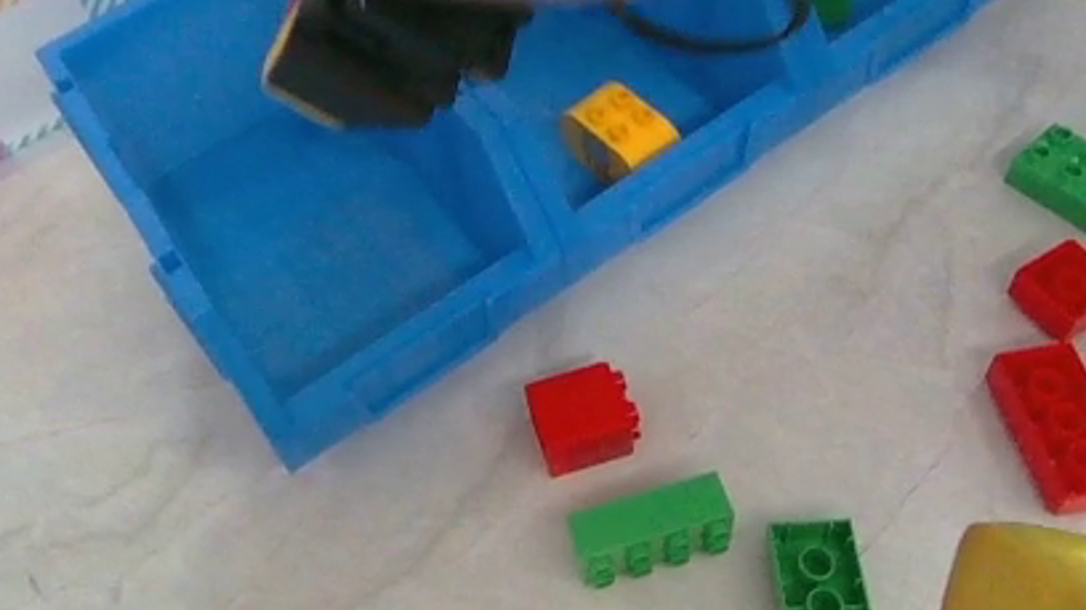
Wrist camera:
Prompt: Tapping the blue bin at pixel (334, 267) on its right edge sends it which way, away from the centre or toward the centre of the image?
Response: away from the centre

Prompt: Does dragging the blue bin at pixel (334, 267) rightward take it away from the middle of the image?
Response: no

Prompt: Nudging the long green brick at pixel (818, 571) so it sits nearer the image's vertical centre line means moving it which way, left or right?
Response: left

